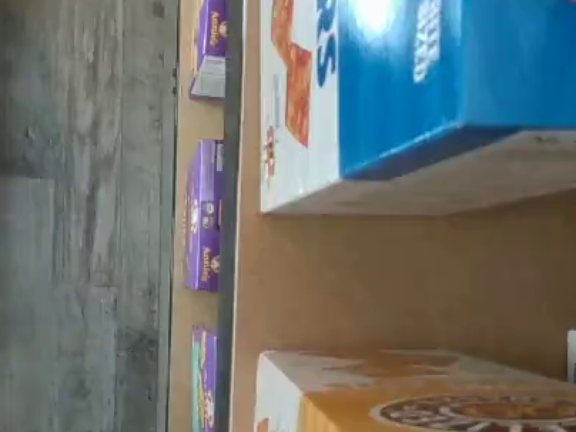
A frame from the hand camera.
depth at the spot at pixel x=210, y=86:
91.6 centimetres
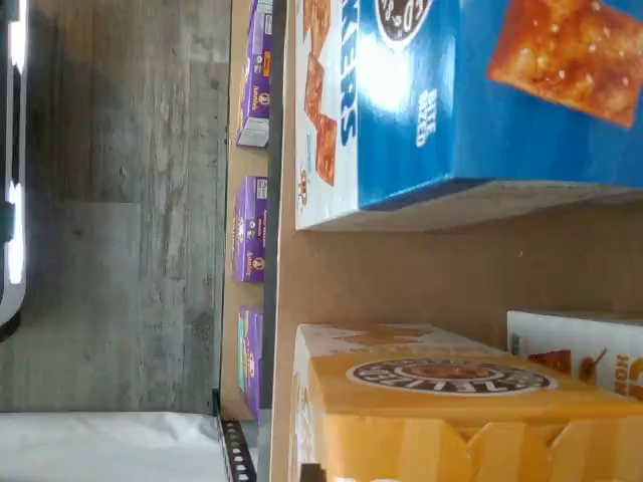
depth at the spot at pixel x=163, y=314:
100.5 centimetres
